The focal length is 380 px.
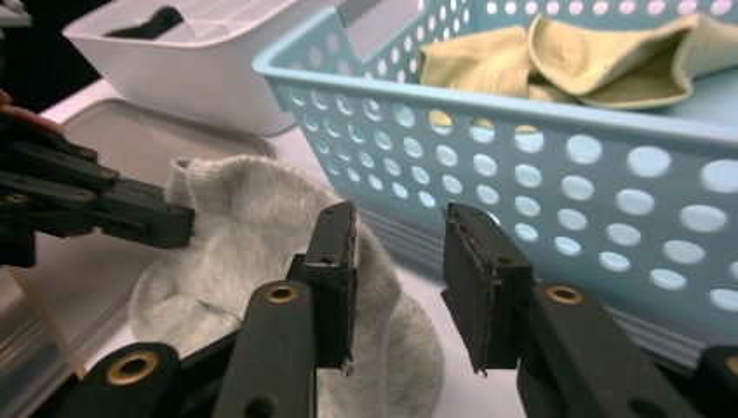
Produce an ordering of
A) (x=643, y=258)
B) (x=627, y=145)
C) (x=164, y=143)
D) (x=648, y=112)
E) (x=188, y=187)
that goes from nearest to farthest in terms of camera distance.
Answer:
(x=627, y=145)
(x=643, y=258)
(x=188, y=187)
(x=648, y=112)
(x=164, y=143)

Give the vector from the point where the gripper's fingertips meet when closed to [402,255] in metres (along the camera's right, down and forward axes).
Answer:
(0.008, 0.015, 0.068)

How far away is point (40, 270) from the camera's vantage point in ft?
0.810

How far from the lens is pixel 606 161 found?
0.101 metres

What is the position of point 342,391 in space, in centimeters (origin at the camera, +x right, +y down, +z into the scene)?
(-0.7, 5.2, 10.8)

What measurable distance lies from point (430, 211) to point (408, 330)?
5.6 cm

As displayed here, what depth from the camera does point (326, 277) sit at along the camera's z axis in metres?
0.071

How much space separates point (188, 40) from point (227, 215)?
0.282 metres

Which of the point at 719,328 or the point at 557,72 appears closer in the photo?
the point at 719,328

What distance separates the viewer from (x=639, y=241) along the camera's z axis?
11.4 cm

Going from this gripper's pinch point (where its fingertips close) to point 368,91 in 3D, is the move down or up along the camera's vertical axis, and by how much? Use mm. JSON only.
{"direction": "up", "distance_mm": 49}

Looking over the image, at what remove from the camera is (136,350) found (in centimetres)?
5.7

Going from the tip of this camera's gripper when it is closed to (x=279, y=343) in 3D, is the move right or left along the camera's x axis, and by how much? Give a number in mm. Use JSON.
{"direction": "left", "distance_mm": 22}

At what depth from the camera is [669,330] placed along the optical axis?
5.04 inches

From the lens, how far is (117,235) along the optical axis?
18.2 centimetres

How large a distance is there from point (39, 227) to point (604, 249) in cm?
21.9

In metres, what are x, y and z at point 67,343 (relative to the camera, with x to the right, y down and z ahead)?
(-0.159, 0.071, 0.198)

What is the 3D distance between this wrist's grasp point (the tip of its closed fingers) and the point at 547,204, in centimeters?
5.4

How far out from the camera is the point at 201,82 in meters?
0.270

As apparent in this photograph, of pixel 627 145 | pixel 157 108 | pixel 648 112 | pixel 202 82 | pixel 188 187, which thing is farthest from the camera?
pixel 157 108

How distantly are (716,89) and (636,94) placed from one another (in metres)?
0.047

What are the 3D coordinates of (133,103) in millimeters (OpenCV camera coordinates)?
(-252, -113, 404)

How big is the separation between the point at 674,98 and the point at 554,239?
0.354ft

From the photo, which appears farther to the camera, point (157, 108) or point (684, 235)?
point (157, 108)

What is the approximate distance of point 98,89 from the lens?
18.95 inches

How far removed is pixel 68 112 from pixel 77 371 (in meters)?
0.395

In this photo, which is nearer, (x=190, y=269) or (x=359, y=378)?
(x=359, y=378)
